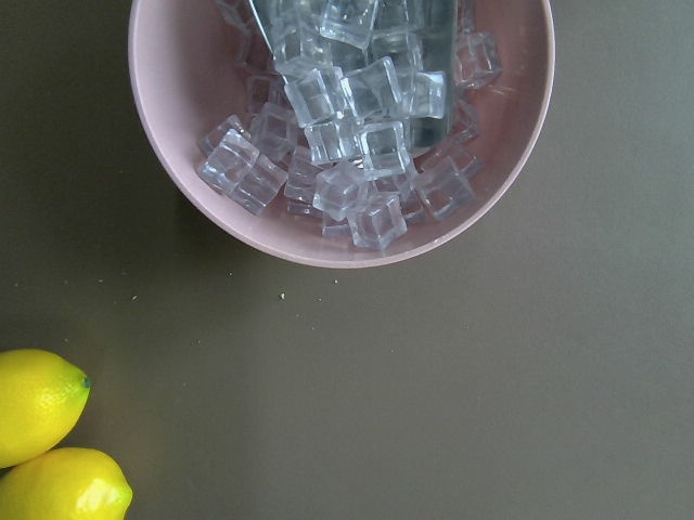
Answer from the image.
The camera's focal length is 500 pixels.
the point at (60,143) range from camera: 32.7 centimeters
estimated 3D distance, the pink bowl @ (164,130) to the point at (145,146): 9.6 centimeters
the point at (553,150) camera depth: 34.0 centimeters
